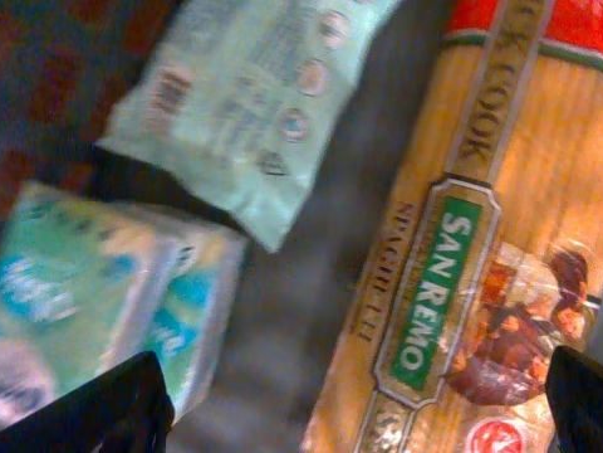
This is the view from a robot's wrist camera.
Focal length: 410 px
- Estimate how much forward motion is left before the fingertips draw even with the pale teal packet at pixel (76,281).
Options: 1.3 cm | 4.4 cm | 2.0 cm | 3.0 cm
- 4.4 cm
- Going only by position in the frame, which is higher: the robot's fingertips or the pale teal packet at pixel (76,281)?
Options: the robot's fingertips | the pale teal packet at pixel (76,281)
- the pale teal packet at pixel (76,281)
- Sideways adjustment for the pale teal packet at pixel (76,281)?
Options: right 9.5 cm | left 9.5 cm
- left 9.5 cm
